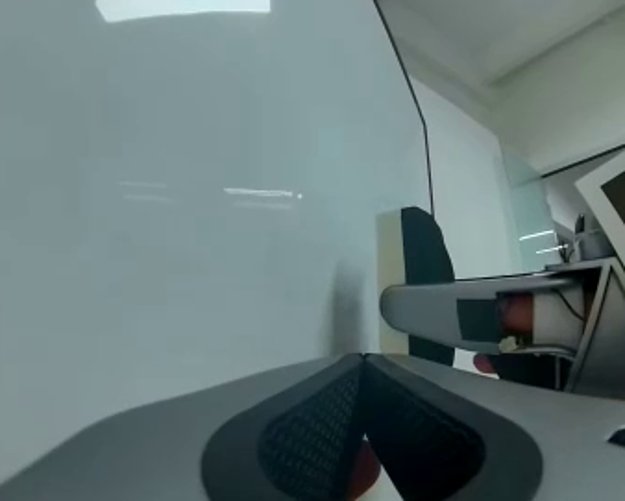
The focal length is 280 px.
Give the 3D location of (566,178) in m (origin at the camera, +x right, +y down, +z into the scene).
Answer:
(2.422, -0.650, 1.926)

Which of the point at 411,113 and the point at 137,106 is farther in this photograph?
the point at 411,113

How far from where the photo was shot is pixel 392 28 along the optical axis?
5.215 feet

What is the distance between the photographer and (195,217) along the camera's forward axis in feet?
0.339

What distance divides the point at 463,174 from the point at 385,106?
4.368 feet

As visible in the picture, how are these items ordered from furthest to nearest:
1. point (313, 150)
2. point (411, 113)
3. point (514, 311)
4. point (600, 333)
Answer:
point (411, 113)
point (313, 150)
point (514, 311)
point (600, 333)

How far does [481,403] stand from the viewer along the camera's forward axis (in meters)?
0.064

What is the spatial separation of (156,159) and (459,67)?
2.799 meters

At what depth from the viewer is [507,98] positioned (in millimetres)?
2158

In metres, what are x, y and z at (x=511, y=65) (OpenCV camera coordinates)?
(1.892, -1.815, 1.914)

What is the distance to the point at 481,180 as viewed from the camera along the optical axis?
1.505 meters

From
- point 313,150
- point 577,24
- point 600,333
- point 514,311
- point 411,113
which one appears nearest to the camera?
point 600,333

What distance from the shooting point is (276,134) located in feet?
0.476

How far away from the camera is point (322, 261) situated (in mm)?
178

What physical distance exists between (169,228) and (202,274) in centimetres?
2.1

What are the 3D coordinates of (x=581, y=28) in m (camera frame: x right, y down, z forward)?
(2.341, -1.989, 1.284)

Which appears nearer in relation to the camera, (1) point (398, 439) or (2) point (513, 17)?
(1) point (398, 439)

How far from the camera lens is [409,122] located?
49.7 cm

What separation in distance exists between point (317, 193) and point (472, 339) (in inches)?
4.93

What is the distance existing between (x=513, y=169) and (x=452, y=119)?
78.9 cm

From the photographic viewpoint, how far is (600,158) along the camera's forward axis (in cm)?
155.0

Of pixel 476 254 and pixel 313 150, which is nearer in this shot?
pixel 313 150

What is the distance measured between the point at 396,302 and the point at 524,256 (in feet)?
6.587
